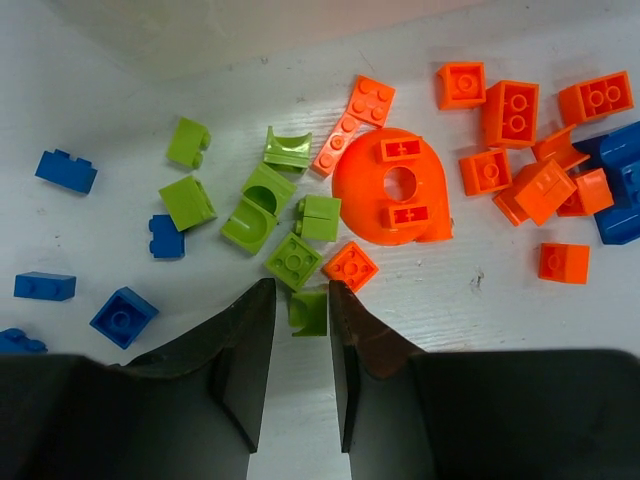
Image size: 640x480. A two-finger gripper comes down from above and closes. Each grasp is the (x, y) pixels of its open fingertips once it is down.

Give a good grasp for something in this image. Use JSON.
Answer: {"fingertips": [[520, 261], [590, 262]]}

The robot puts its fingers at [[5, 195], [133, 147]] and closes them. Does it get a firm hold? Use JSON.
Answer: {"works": true}

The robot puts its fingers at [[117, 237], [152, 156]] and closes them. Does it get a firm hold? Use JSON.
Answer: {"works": false, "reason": "misses"}

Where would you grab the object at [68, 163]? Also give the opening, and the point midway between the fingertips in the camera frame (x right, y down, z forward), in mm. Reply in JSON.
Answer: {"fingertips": [[55, 215], [88, 126]], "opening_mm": 34, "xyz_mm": [-91, -27, 140]}

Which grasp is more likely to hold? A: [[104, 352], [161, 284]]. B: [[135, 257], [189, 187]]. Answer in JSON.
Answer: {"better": "A", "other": "misses"}

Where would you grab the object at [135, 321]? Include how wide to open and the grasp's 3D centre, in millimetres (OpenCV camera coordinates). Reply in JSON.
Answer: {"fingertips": [[101, 259], [158, 368]], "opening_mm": 46, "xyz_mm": [-72, 26, 145]}

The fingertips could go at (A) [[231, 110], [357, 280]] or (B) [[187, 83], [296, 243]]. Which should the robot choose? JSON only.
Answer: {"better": "A", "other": "finger_hits_object"}

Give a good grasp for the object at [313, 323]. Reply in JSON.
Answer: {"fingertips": [[247, 115], [413, 271]]}

